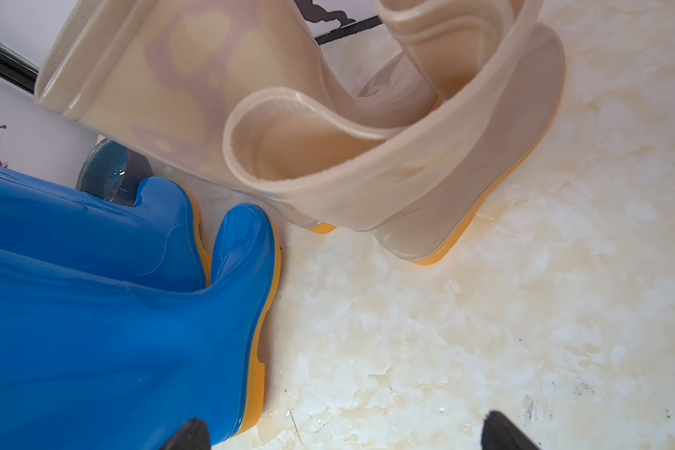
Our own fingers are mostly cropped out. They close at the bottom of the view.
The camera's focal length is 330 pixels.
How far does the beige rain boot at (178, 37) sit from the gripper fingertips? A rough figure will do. About 23cm.
